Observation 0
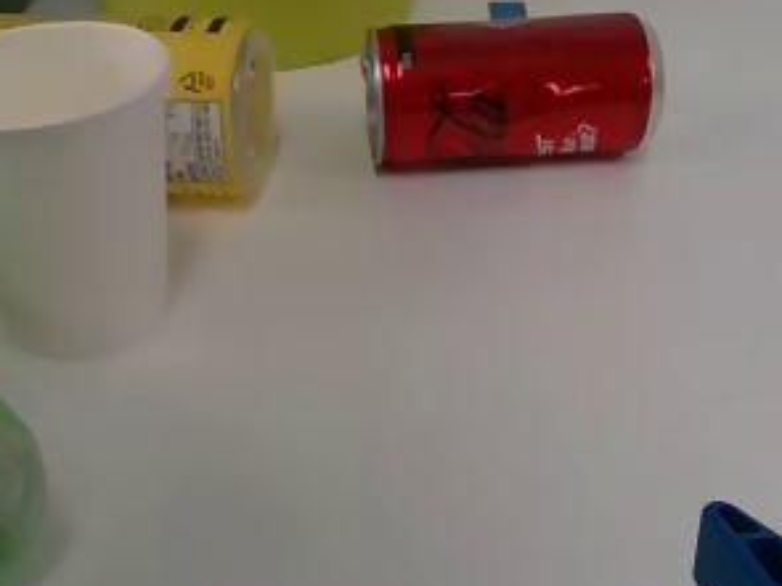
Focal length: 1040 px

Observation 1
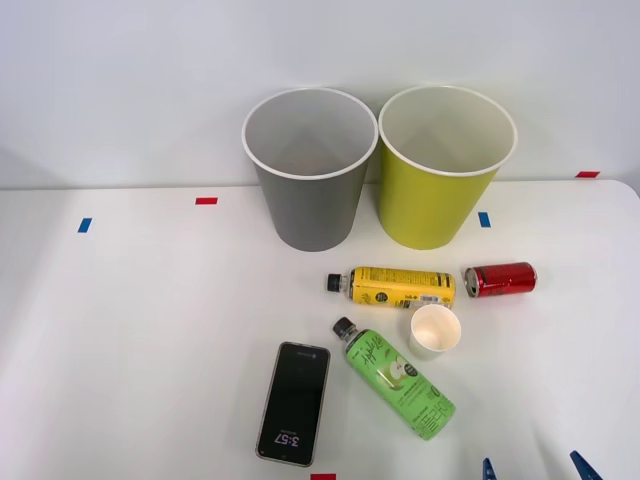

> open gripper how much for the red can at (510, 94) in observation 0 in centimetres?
Measured across, the red can at (510, 94) in observation 0 comes to 5.5 centimetres.
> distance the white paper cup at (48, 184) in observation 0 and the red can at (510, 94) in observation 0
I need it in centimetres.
Measured point to point, the white paper cup at (48, 184) in observation 0 and the red can at (510, 94) in observation 0 are 17.7 centimetres apart.
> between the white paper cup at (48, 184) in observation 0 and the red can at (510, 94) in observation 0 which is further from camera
Looking at the white paper cup at (48, 184) in observation 0 and the red can at (510, 94) in observation 0, the one further back is the red can.
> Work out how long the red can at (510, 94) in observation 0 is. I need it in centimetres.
In the real world, the longest dimension of the red can at (510, 94) in observation 0 is about 10.6 centimetres.
